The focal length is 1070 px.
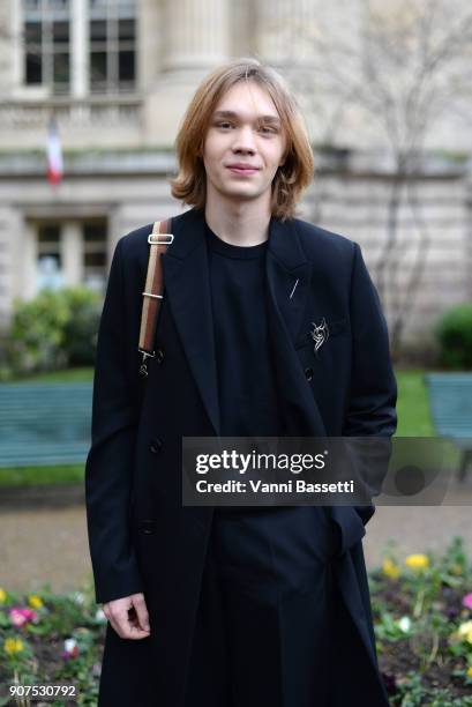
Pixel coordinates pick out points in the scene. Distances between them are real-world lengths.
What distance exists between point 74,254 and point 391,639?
16.8 m

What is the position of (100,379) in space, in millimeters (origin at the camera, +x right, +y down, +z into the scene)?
(-341, 66, 2697)

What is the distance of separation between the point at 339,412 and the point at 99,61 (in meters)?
21.1

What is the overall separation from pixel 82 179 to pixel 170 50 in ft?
11.0

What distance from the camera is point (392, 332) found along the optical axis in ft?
64.2

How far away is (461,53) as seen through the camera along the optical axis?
63.3ft

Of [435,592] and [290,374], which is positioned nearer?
[290,374]

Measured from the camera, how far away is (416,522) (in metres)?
7.43

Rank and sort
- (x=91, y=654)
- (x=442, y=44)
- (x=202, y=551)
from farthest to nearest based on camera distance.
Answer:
(x=442, y=44) > (x=91, y=654) > (x=202, y=551)

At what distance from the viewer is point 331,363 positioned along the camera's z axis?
2.67 m

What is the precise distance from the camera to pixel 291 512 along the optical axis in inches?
101

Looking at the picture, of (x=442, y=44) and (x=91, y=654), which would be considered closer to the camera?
(x=91, y=654)

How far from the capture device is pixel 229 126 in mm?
2598

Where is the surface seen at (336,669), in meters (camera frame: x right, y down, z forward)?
(0.25, 0.79, 2.69)

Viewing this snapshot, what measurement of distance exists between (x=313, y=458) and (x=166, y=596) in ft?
1.62

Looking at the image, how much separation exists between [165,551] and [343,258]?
2.82ft

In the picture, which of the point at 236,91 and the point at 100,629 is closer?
the point at 236,91

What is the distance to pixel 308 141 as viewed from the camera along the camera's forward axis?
270 cm

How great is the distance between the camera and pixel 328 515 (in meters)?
2.60

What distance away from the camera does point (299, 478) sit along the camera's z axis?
2592 millimetres

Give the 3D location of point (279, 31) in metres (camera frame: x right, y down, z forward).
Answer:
(0.84, -6.14, 20.41)

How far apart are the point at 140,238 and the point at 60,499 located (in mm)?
5828

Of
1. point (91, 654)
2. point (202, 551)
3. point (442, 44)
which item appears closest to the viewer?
point (202, 551)
